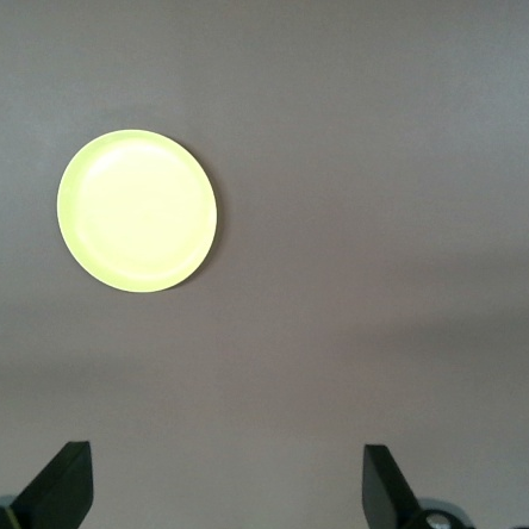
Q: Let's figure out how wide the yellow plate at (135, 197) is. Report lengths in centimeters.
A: Measured across, the yellow plate at (135, 197) comes to 18.7cm.
